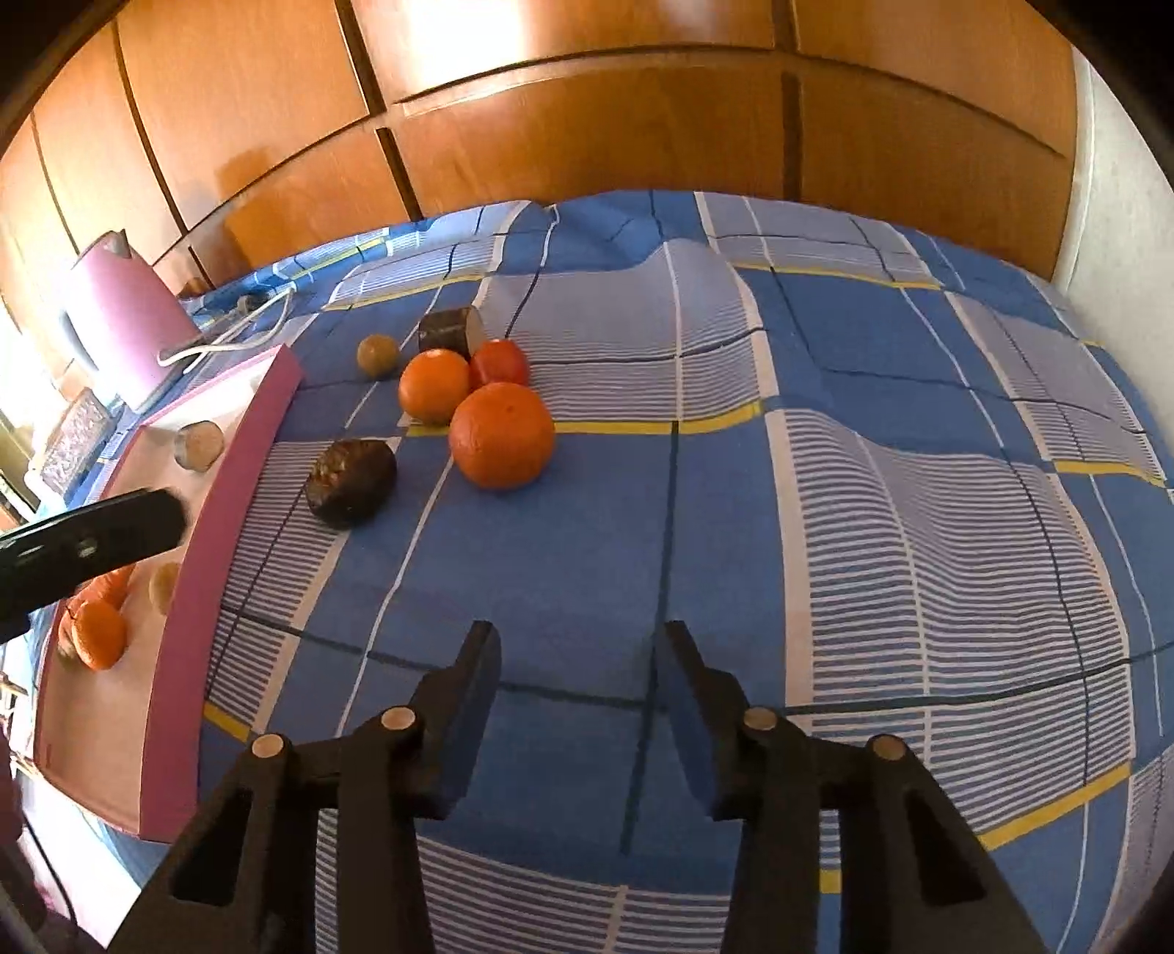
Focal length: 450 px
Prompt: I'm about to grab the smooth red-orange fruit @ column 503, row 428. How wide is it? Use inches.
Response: About 1.5 in.

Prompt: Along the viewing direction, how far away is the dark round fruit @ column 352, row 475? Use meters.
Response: About 0.164 m.

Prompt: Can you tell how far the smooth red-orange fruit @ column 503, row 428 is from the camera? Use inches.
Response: About 6.0 in.

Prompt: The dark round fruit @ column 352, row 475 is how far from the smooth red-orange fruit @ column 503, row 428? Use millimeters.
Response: About 67 mm.

